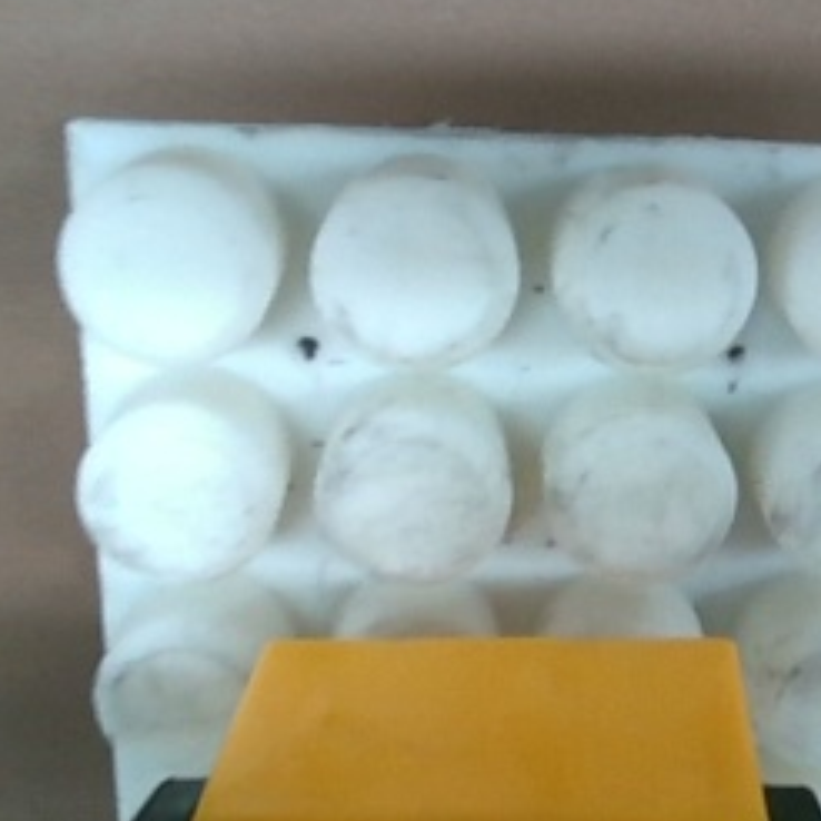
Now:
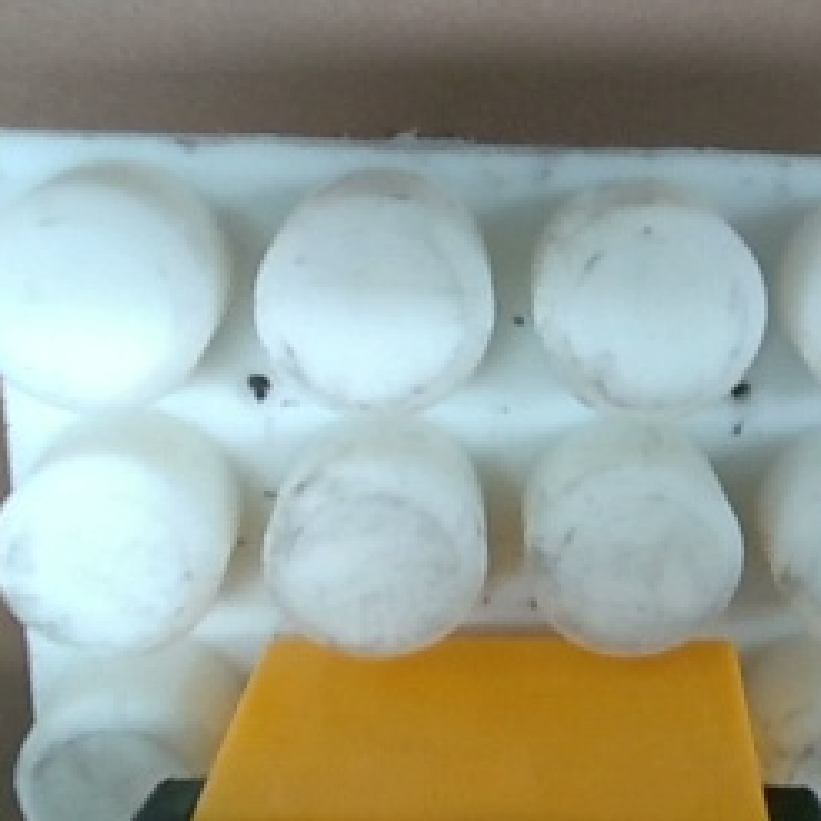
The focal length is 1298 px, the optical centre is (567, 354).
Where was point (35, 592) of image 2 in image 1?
[116, 524]
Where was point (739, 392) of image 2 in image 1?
[734, 352]
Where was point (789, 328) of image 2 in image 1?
[777, 294]
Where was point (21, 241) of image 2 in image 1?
[111, 214]
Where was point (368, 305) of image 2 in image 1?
[410, 271]
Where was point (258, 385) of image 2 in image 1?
[308, 346]
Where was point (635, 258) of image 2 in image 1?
[642, 232]
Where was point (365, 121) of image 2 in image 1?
[403, 112]
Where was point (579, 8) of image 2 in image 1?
[592, 12]
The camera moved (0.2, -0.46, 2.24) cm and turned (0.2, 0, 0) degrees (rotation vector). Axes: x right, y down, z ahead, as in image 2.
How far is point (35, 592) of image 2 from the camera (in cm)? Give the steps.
Same point in image 1: (116, 524)
Lens distortion: small
Corrected for the turn = (116, 524) rotated by (-0.2, 0, 0) degrees = (116, 529)
Disparity in x = 116 − 35 = 81 px
Pixels from centre = 116 − 567 = -451 px
Depth = (focal length × move right − pixels from centre × move ahead) / disparity = (1298 × 0.2 − (-451) × 2.24) / 81 = (259.6 − (-1010.24)) / 81 = 1269.84 / 81 = 15.7 cm
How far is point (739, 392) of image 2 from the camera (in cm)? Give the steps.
Same point in image 1: (734, 352)
Lens distortion: small
Corrected for the turn = (734, 352) rotated by (-0.2, 0, 0) degrees = (734, 357)
Disparity in y = 357 − 392 = -35 px
Pixels from centre = 357 − 354 = 3 px
Depth = (focal length × move down − pixels from centre × move ahead) / disparity = (1298 × (-0.46) − 3 × 2.24) / (-35) = (-597.08 − 6.72) / (-35) = -603.8 / (-35) = 17.3 cm
